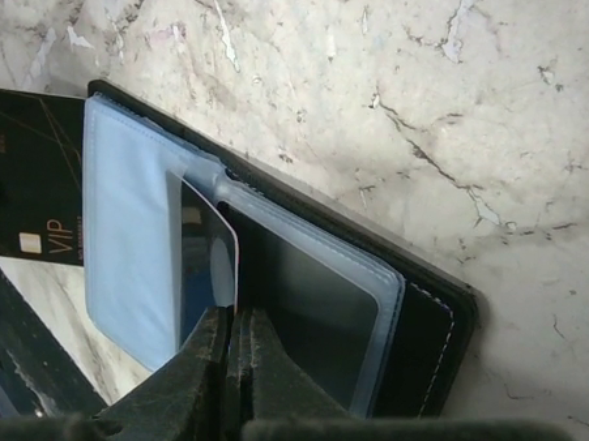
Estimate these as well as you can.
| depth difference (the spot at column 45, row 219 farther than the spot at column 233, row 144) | 68 mm |
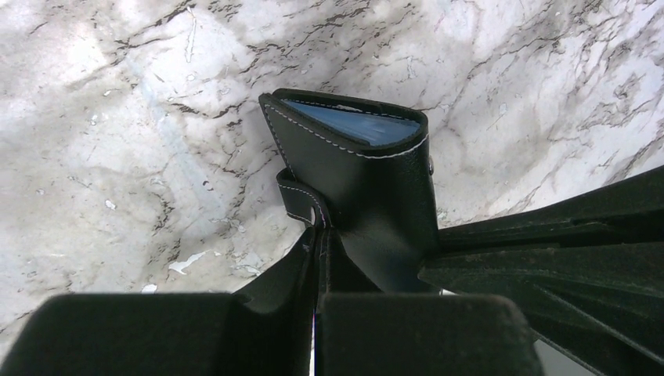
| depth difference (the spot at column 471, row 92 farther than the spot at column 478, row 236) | 85 mm |
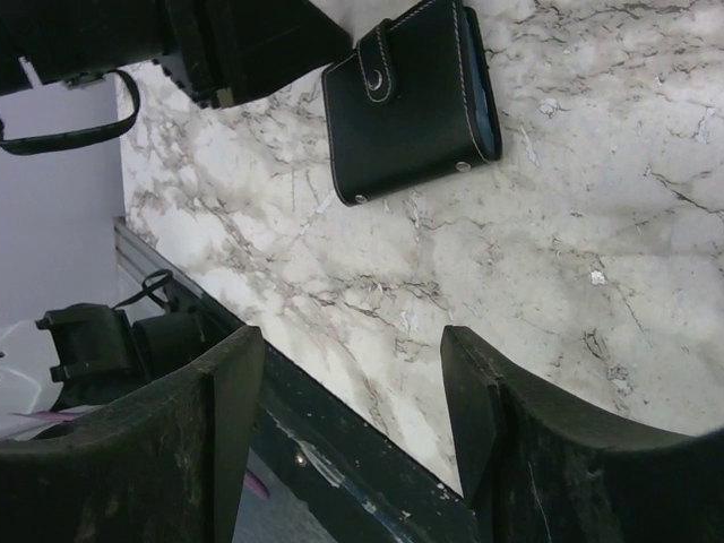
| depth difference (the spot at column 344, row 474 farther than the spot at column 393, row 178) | 118 mm |
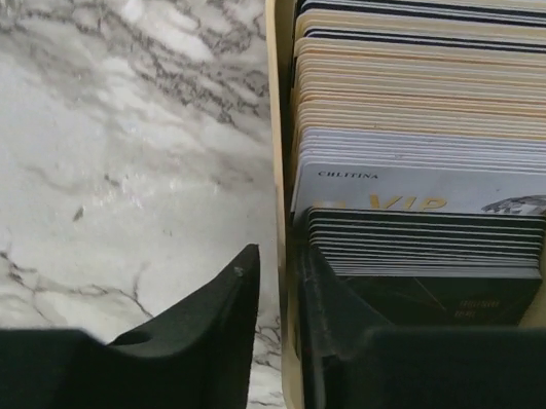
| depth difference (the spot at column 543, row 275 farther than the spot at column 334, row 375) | 103 mm |
